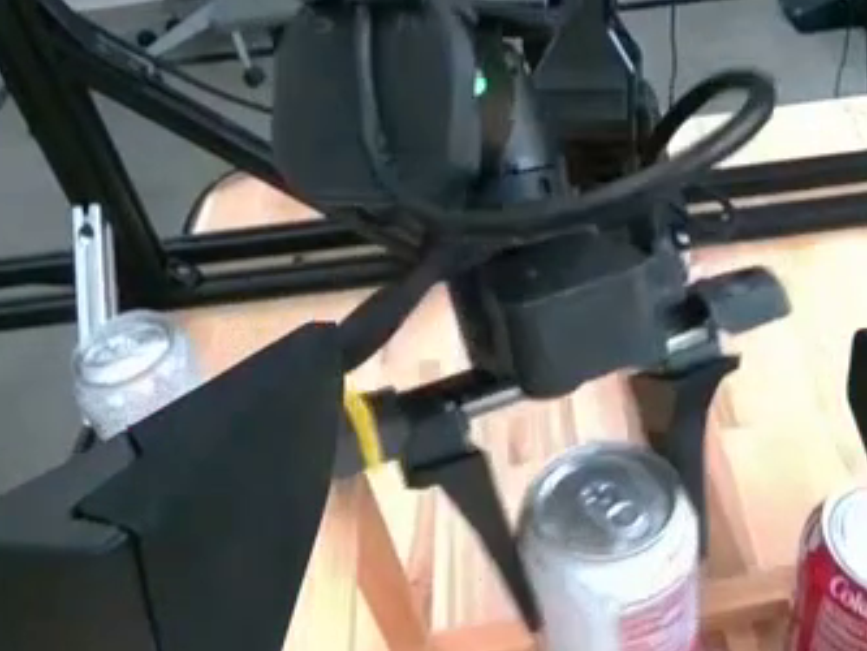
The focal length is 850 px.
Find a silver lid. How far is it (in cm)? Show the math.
Pixel: (602, 496)
Opposite edges: (524, 499), (675, 499)
Size in the image = 675 - 524 = 151 px
Physical size ~ 5.4 cm
Distance from the camera = focal length * physical size / size in the image = 850 * 5.4 / 151 = 30.4 cm
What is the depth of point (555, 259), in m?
0.254
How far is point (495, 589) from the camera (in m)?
0.453
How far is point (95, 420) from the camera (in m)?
0.442
